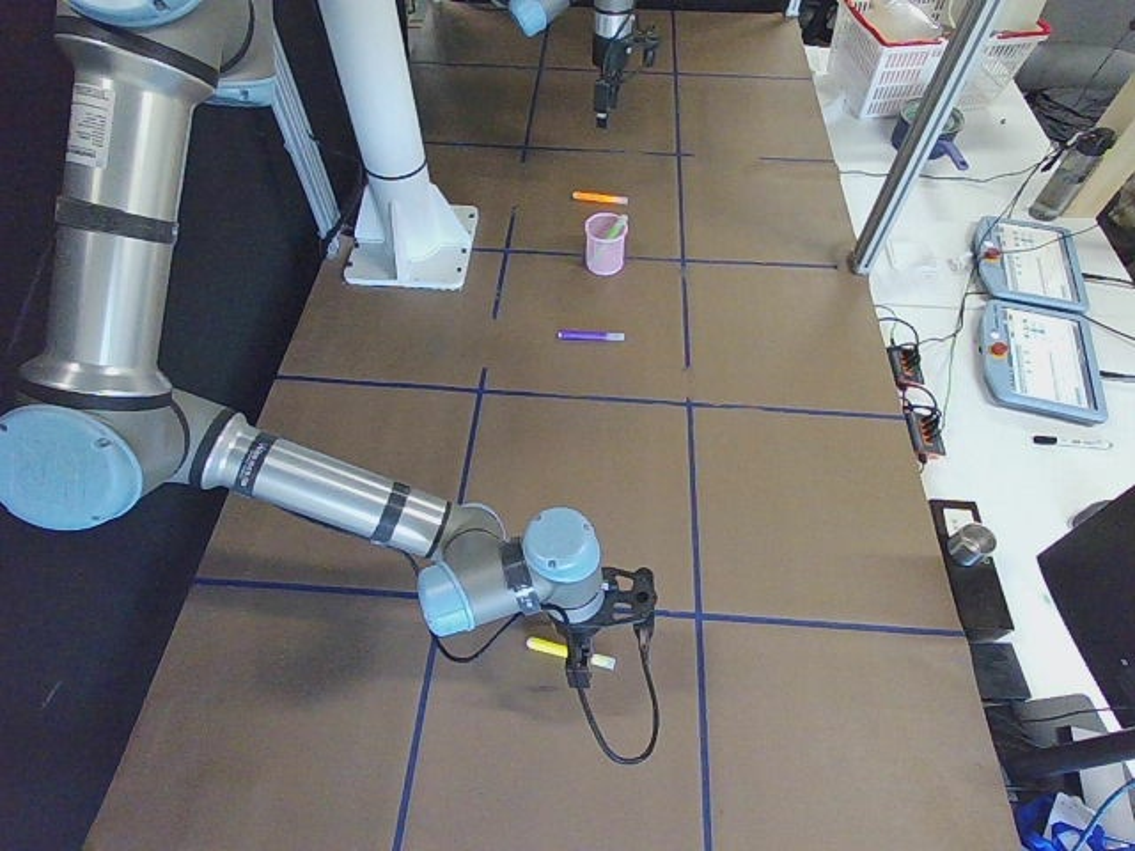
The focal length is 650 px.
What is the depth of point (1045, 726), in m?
1.001
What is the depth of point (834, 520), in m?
1.100
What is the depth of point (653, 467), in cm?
115.8
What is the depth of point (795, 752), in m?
0.898
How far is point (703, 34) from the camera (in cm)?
206.4
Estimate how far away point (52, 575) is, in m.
0.856
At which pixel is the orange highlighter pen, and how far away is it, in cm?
(586, 195), 158.4 cm
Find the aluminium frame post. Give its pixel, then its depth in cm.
(910, 174), 123.3 cm
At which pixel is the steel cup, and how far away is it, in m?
(970, 543), 1.082 m
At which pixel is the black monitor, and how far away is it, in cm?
(1089, 571), 91.1 cm
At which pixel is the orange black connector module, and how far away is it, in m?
(905, 360), 1.385 m
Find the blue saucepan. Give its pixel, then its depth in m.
(949, 148), 1.765 m
